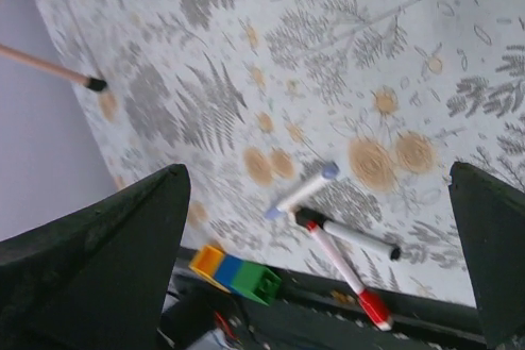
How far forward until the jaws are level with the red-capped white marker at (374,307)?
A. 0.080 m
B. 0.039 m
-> B. 0.039 m
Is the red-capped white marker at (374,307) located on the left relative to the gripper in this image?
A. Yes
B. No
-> B. No
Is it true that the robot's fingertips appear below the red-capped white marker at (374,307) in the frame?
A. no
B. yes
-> A. no
